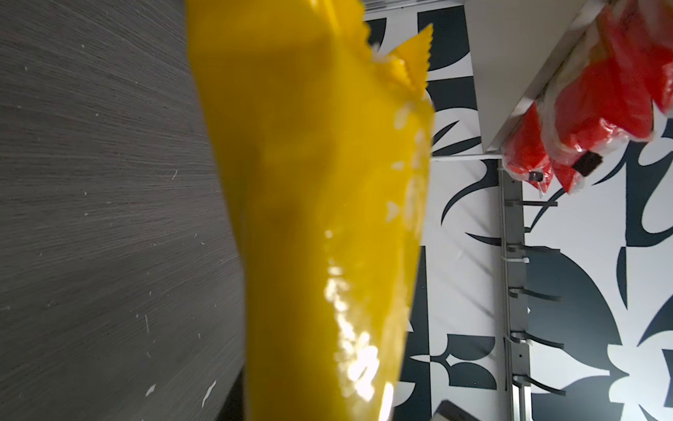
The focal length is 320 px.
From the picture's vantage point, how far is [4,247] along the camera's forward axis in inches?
6.54

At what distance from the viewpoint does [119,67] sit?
247 mm

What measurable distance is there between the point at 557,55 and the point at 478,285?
0.52 meters

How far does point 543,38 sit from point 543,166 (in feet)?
0.33

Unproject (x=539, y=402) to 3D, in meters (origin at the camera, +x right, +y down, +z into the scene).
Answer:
(0.372, 0.334, 0.679)

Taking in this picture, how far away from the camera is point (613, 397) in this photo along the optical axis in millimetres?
665

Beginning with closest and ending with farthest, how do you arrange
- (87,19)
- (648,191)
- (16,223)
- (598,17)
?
(16,223) < (598,17) < (87,19) < (648,191)

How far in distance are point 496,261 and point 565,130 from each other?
19.68 inches

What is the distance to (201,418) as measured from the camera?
0.37m

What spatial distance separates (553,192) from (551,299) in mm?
183

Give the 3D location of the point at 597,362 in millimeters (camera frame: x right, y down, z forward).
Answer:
(464, 255, 663)

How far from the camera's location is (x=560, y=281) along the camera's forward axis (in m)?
0.66

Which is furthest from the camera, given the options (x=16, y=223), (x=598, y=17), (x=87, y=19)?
(x=87, y=19)

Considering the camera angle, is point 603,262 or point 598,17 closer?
point 598,17

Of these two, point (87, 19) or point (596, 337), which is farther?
point (596, 337)

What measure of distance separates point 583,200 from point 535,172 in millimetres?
434

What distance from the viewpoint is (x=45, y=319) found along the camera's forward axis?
19.0 cm

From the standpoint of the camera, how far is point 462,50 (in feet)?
2.14

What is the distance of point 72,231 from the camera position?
207 millimetres

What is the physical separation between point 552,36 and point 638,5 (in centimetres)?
6.2

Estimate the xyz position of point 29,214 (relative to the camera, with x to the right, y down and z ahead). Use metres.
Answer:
(-0.190, 0.003, 0.179)

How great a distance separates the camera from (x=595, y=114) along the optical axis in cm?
19.6

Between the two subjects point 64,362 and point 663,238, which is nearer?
point 64,362
